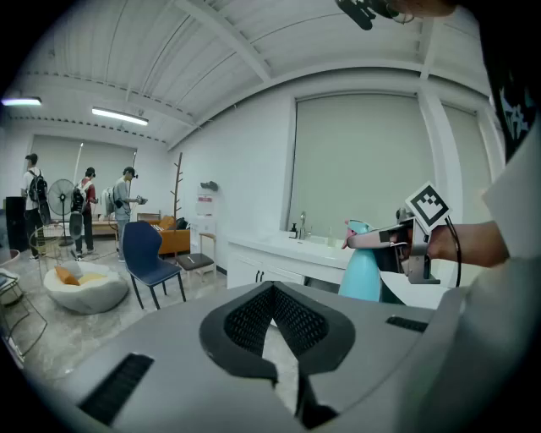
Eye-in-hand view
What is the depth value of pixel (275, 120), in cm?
139.1
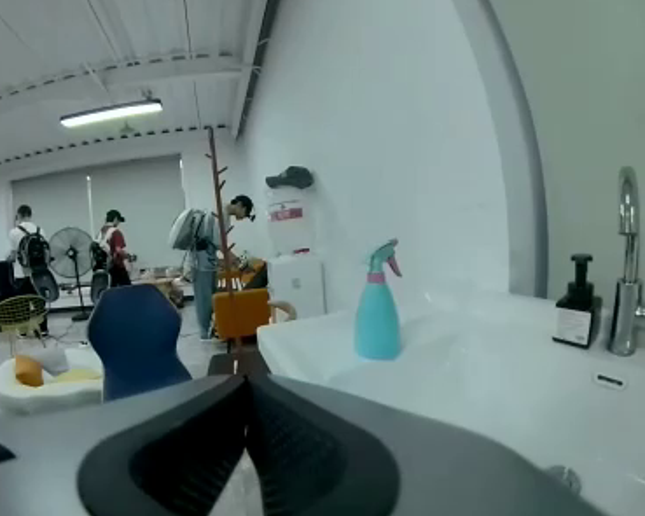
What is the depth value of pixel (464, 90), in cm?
56.8
